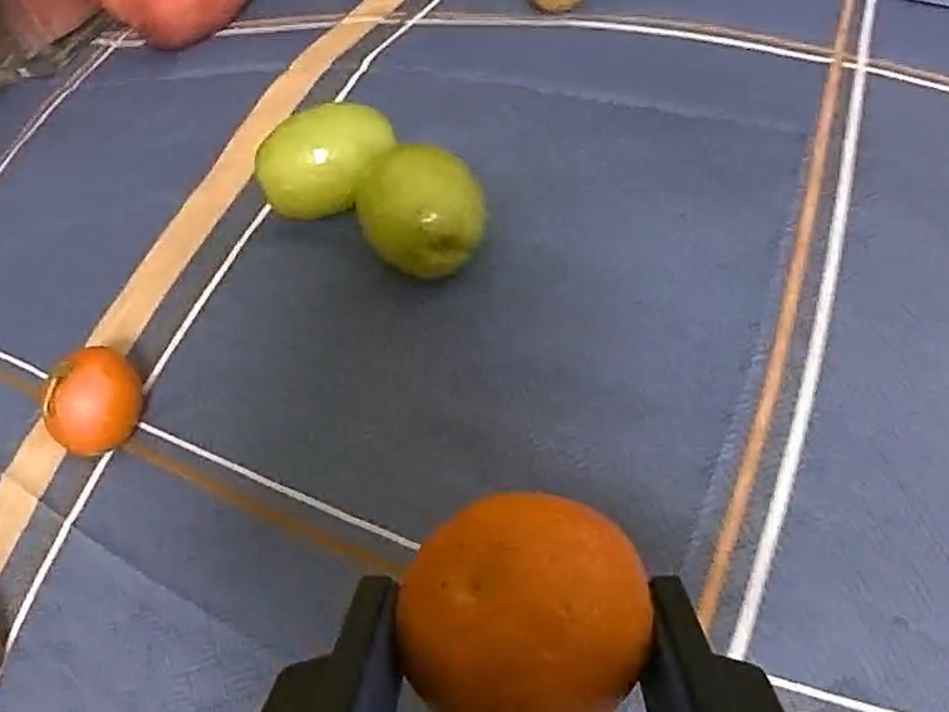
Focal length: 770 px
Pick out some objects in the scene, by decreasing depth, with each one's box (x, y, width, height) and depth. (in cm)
green plum: [255, 102, 140, 118], 24.8 cm
green plum: [355, 143, 132, 137], 22.2 cm

